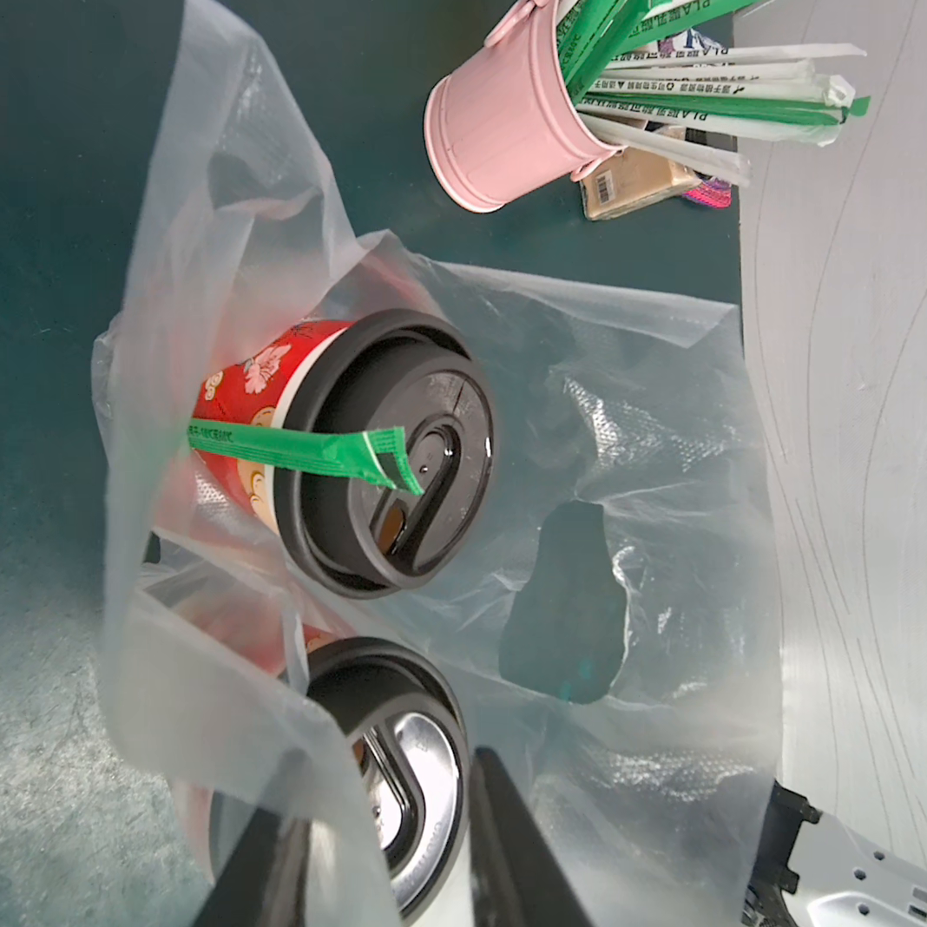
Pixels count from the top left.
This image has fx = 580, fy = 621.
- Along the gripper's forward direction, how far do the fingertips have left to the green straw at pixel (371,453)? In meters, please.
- ~0.064 m
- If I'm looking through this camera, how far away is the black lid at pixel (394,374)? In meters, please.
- ~0.168 m
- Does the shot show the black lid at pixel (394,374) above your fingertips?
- yes
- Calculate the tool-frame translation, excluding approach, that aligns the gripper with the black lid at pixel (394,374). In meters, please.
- right 0.001 m; up 0.033 m
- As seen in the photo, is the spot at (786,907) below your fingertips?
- yes
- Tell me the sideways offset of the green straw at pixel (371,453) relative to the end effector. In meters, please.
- left 0.004 m
